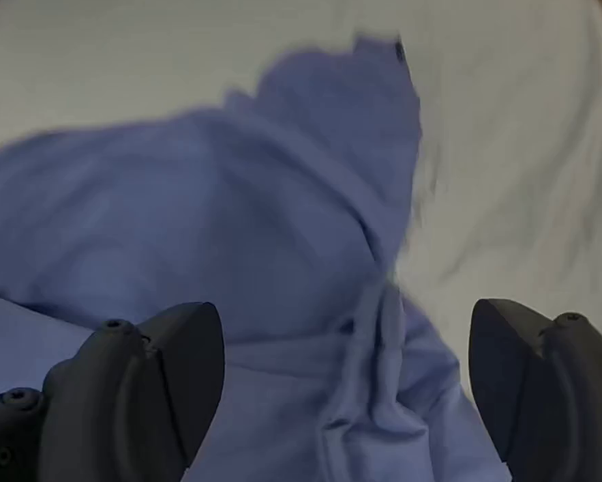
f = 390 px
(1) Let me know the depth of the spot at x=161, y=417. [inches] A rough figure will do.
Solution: That's 3 in.
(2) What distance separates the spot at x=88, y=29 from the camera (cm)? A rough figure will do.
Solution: I'd say 47 cm.
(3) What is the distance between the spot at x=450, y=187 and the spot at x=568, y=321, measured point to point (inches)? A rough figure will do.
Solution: Around 8 in, point to point.
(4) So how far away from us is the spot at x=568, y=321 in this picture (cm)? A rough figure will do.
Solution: The camera is 8 cm from the spot at x=568, y=321.
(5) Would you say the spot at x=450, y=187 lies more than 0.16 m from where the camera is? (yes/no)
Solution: Yes
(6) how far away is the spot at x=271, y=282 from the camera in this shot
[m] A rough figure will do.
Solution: The depth is 0.23 m.
